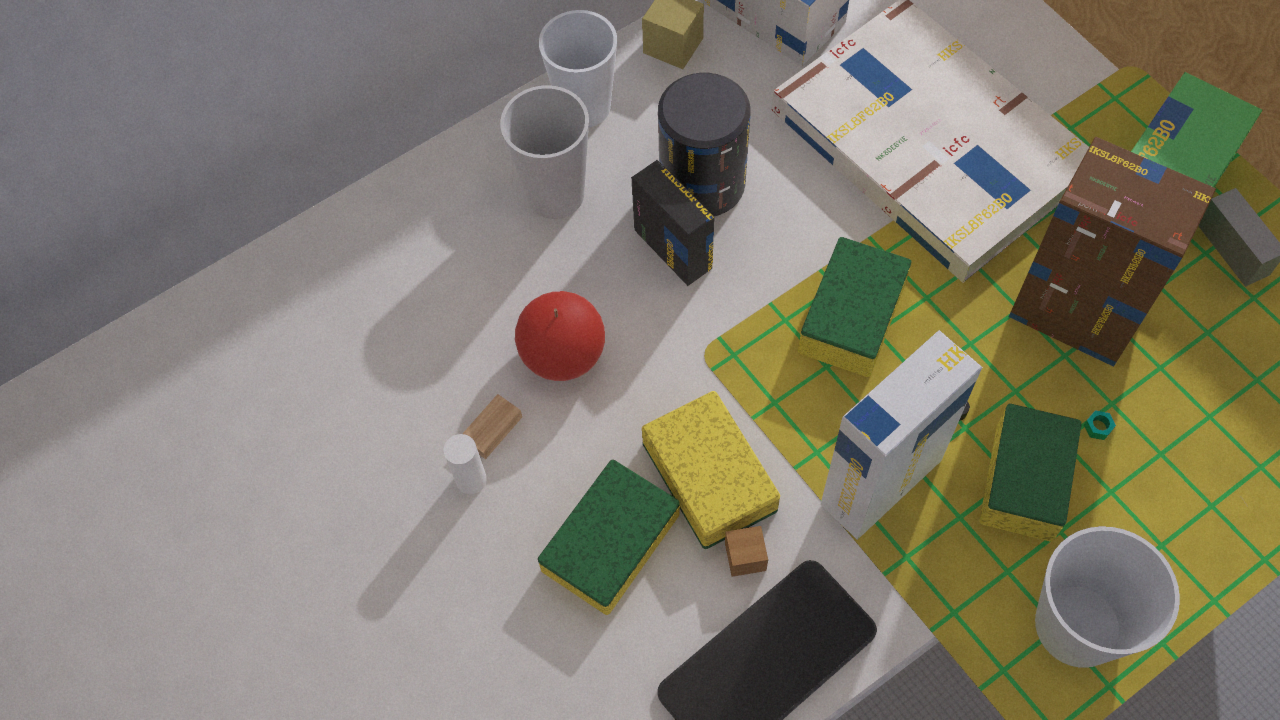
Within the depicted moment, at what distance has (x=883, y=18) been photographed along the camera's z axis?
1.234 m

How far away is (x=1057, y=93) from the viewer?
1.226 metres

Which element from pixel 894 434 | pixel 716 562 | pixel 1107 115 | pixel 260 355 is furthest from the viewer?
pixel 1107 115

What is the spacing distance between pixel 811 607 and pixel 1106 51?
2.783 ft

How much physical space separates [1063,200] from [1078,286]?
0.315ft

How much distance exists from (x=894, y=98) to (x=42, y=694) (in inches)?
32.69

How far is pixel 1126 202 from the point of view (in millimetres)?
969

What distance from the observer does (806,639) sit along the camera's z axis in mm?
1005

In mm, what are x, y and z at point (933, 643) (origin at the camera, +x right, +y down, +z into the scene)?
(218, 210, 1023)

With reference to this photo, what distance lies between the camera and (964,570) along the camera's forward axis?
40.66 inches

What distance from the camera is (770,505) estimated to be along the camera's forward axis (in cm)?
103.3

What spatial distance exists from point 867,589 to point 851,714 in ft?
2.978

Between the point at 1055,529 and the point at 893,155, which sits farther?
the point at 893,155

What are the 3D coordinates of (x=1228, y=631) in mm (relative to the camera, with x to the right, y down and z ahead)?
(815, 376, 1910)

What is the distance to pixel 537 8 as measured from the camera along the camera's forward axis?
1296mm

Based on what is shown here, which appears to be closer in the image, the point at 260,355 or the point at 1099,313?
the point at 1099,313

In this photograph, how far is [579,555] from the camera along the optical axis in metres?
1.018
